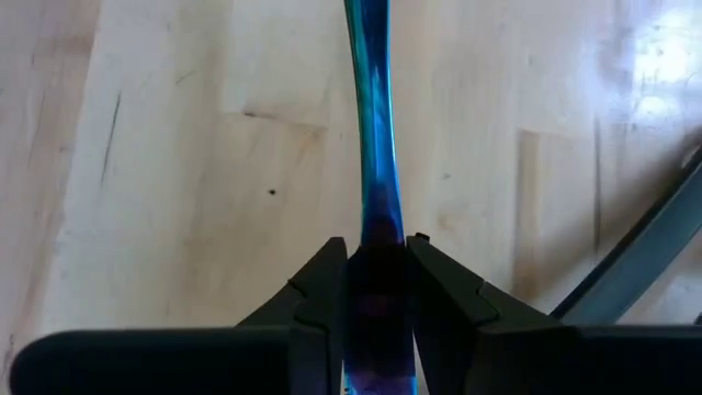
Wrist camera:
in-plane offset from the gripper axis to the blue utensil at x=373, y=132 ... left 3 mm, up 36 mm
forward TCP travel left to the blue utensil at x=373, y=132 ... 9 mm
